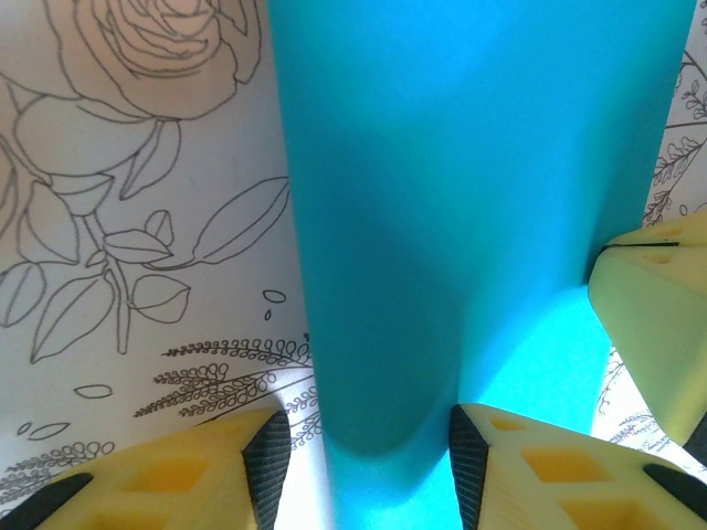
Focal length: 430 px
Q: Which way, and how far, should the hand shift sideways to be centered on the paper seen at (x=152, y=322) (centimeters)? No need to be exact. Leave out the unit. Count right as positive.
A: -4
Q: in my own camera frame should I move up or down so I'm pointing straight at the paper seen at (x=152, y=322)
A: up
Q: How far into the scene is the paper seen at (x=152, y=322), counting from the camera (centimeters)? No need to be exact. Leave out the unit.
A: 7
